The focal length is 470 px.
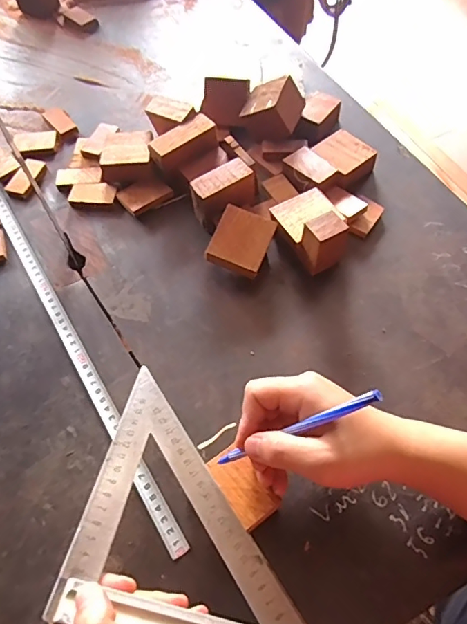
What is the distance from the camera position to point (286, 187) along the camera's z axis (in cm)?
55.1

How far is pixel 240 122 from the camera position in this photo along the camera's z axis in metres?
0.579

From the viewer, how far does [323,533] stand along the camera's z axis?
368 millimetres

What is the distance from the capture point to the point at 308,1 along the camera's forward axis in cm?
149.5

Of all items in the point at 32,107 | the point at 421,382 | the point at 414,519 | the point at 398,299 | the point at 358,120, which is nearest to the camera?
the point at 414,519

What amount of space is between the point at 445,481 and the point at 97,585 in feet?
0.776

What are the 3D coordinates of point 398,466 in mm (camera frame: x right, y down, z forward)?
(110, 103, 315)

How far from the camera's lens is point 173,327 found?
470mm

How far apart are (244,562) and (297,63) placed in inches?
23.50

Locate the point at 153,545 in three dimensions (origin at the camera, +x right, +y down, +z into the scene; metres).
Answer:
(-0.063, 0.182, 0.370)

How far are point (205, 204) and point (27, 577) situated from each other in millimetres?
366

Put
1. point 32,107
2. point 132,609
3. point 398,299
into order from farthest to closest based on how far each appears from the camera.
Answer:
point 32,107, point 398,299, point 132,609

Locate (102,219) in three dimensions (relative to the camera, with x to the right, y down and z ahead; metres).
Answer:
(-0.152, -0.107, 0.548)

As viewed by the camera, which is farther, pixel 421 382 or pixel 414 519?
pixel 421 382

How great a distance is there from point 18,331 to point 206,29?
570 millimetres

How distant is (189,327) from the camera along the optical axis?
0.469 m

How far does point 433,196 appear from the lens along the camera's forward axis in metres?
0.542

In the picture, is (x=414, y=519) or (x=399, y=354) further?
(x=399, y=354)

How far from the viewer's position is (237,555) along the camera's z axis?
0.335 m

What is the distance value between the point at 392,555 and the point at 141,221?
0.413m

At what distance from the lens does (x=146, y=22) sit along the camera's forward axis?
770 mm

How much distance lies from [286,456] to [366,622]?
14.2 centimetres

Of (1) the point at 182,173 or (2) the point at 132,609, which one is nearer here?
(2) the point at 132,609
